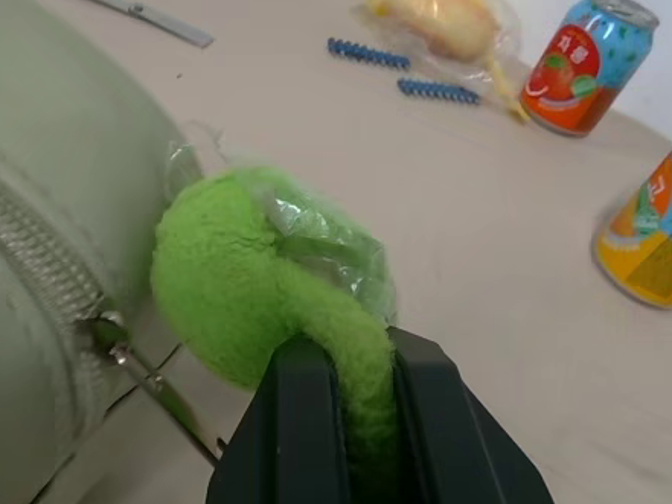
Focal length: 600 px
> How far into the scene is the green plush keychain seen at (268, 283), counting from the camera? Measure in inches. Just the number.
3.7
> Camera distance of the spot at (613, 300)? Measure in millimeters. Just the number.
351
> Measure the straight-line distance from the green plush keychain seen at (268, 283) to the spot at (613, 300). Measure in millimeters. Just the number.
308
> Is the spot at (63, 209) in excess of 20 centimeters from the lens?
no
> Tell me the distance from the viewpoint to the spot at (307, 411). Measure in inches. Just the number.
2.6
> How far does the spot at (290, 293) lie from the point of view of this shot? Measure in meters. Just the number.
0.092
